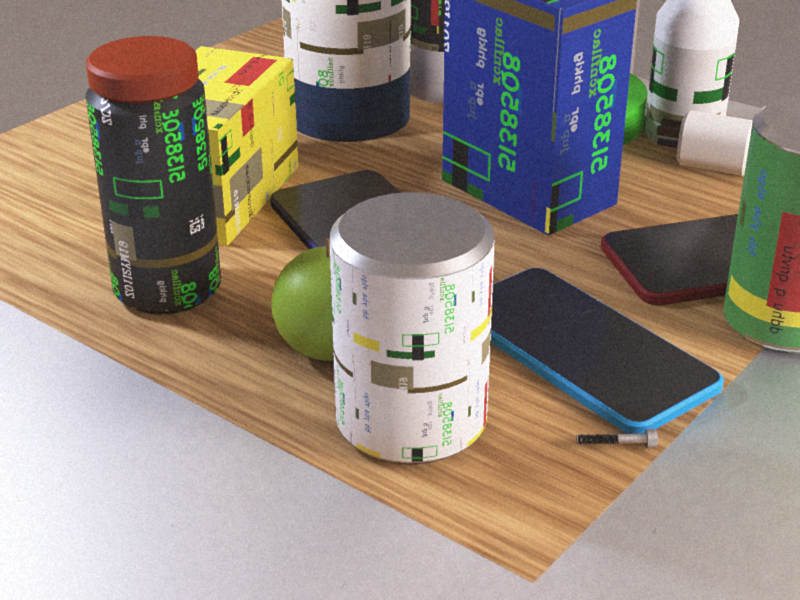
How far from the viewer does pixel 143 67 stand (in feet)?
2.19

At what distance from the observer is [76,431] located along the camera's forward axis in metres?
0.65

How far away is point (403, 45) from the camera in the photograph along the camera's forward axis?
2.975 feet

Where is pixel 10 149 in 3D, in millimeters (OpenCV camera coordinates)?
(-267, -103, 911)

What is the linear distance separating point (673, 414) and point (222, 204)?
29.5 centimetres

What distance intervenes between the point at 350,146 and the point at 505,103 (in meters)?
0.15

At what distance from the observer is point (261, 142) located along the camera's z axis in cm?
82.0

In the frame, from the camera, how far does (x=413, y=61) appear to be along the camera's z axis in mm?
970

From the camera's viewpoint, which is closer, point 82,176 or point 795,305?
point 795,305

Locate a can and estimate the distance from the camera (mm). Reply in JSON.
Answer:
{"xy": [411, 325], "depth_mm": 579}

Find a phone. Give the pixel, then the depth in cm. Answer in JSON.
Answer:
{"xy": [596, 353], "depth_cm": 68.9}

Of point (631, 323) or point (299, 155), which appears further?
point (299, 155)

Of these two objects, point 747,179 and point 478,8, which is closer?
point 747,179

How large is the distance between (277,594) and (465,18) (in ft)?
1.27

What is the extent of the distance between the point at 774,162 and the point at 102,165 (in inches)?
13.42

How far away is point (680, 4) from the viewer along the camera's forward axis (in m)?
0.87

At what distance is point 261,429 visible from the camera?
0.65 m

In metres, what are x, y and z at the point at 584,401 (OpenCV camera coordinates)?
(0.092, 0.051, 0.661)

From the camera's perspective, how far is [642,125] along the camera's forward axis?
36.63 inches
